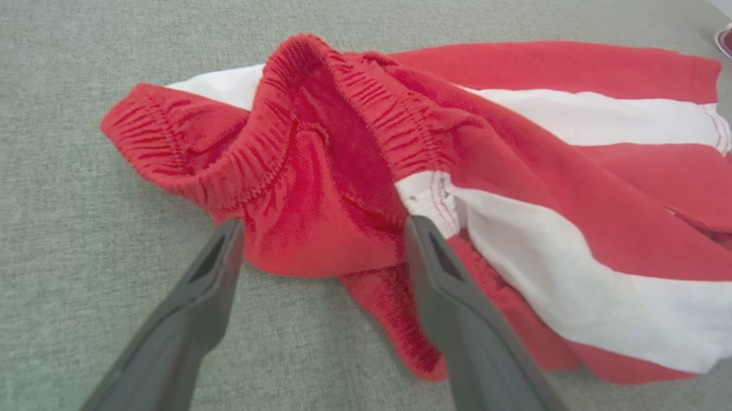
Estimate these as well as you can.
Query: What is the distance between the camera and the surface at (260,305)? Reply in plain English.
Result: Looking through the camera, the surface at (260,305) is about 13.6 cm away.
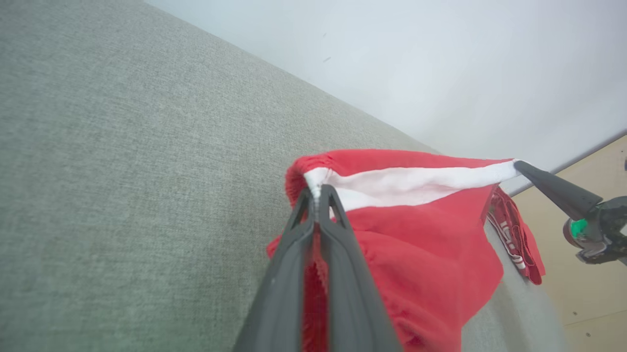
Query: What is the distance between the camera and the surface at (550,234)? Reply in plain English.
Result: Looking through the camera, the surface at (550,234) is about 107.5 cm away.
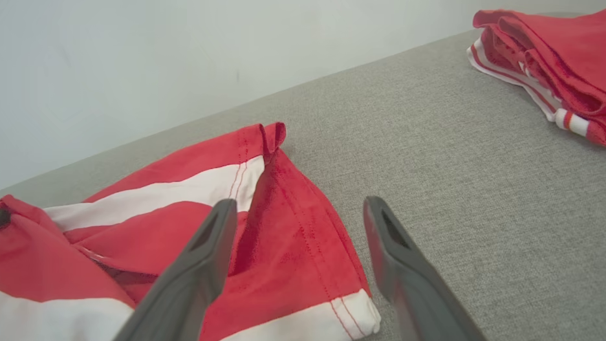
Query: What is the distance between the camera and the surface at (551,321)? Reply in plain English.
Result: Looking through the camera, the surface at (551,321) is about 12.2 cm away.
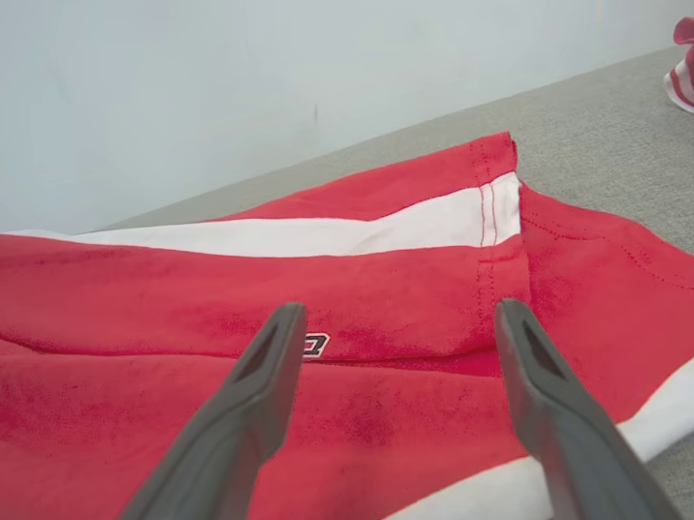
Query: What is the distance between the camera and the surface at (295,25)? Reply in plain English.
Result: Looking through the camera, the surface at (295,25) is about 56.2 cm away.
